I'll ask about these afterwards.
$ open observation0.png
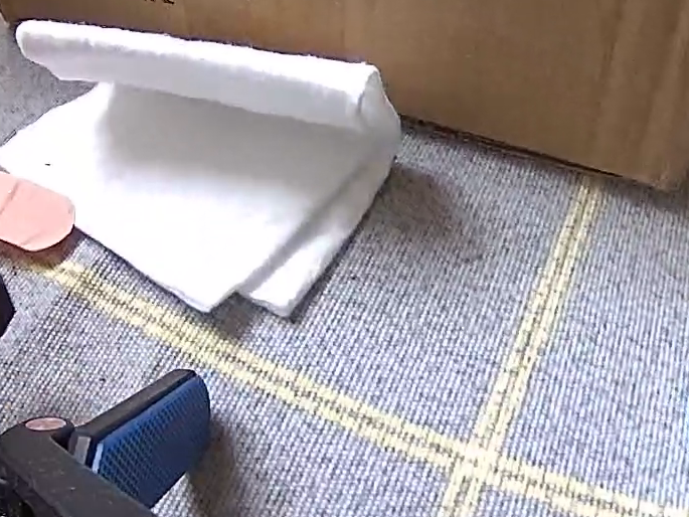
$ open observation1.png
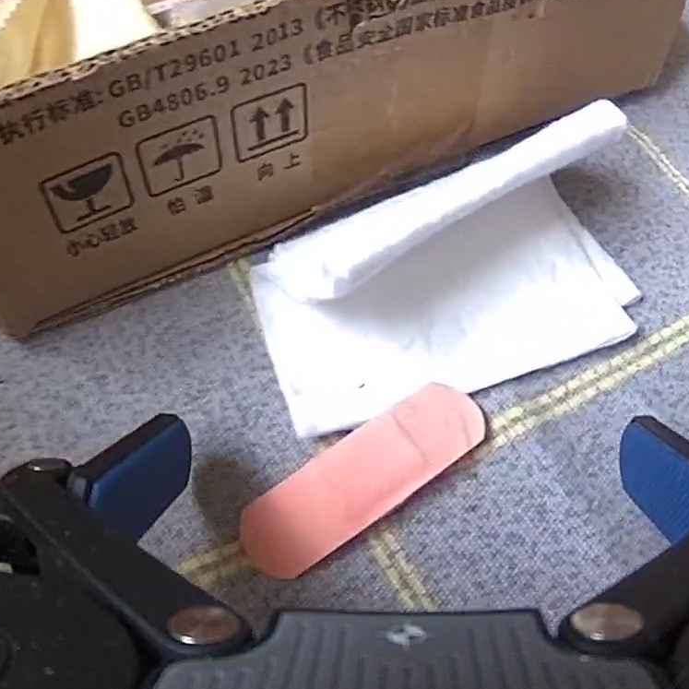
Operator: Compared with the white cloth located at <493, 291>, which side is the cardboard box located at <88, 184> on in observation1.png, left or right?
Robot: Left.
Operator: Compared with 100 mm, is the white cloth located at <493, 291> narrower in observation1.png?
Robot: Yes.
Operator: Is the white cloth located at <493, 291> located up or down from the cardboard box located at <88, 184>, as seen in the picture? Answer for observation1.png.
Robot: Down.
